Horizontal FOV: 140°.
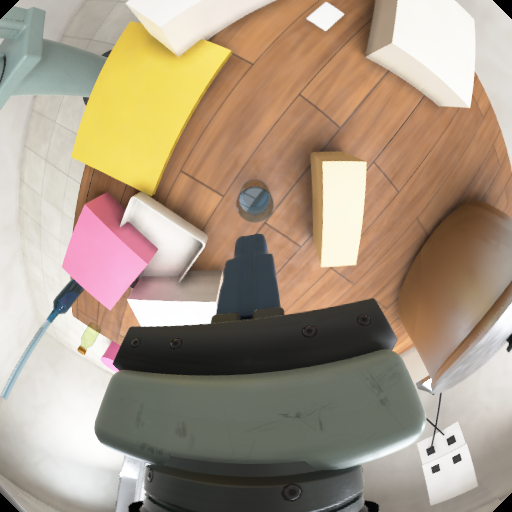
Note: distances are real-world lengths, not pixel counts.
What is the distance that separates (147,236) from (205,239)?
16.7 cm

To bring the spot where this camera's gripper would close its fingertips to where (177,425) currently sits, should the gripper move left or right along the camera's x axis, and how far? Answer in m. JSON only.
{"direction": "left", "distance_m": 0.018}

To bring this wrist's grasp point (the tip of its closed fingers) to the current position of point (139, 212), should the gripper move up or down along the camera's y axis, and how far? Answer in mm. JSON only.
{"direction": "up", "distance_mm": 106}

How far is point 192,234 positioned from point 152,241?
139 millimetres

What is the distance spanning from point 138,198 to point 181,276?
0.23 m

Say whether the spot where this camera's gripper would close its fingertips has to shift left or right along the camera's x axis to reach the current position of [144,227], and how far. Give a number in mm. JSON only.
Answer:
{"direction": "left", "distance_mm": 284}

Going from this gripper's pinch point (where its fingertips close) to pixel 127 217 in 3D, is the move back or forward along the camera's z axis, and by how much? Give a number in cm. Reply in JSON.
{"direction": "forward", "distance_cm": 29.8}

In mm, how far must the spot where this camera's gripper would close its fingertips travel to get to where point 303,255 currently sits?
432

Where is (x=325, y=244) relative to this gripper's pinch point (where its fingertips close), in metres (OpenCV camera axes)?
(0.140, -0.020, 0.248)

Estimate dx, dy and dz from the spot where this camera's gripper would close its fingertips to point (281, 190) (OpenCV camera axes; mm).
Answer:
(61, -149, 317)

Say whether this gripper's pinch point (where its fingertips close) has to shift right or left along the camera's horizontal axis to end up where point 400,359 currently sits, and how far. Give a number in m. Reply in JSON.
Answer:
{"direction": "right", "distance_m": 0.041}

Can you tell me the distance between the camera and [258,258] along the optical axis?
116 millimetres

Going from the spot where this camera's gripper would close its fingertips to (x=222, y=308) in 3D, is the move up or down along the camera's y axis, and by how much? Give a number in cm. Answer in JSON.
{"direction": "down", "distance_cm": 2.6}

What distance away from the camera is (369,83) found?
0.32 metres

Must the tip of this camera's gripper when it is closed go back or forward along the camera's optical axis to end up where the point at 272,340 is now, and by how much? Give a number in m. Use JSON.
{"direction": "back", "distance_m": 0.095}

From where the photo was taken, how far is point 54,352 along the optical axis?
2.22m

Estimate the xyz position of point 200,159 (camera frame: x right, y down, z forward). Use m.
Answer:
(-0.125, -0.218, 0.429)

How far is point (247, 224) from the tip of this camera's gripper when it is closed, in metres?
0.37

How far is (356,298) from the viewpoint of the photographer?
2.158 feet

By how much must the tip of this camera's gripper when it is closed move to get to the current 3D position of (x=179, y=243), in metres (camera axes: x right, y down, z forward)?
(-0.193, -0.029, 0.357)
